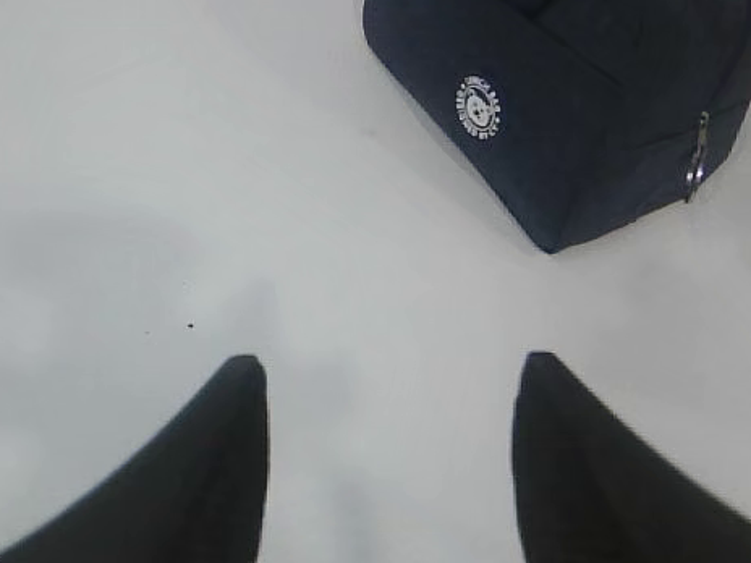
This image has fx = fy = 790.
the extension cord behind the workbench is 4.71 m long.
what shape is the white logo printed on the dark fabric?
it's round.
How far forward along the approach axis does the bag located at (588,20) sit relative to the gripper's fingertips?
0.263 meters
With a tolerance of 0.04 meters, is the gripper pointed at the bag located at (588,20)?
No
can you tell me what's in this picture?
a dark navy bag with a white logo sits on a pale, mostly empty surface, with two black gripper fingers reaching in from the bottom.
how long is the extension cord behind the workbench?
it's 4.71 m long.
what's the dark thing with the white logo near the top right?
a zippered bag
